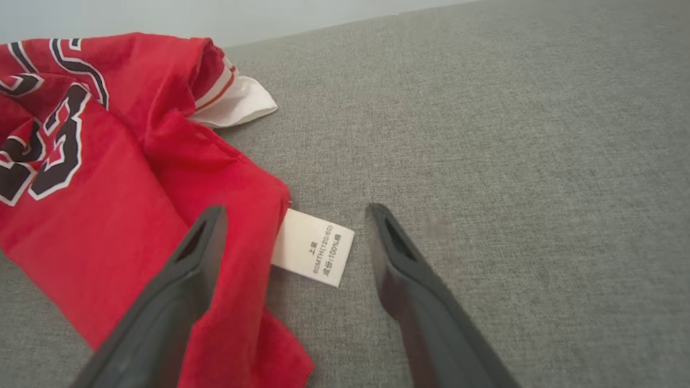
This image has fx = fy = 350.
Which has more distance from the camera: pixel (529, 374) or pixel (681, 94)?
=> pixel (681, 94)
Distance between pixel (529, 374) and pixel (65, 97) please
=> 27.6 centimetres
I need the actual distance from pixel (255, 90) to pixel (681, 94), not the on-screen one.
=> 24.2 centimetres
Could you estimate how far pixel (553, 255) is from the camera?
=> 13.8 centimetres
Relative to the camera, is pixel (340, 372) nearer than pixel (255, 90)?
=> yes
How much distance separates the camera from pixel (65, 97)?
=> 19.8 centimetres
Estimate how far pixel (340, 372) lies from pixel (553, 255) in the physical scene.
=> 9.2 centimetres
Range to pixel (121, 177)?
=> 15.9 centimetres
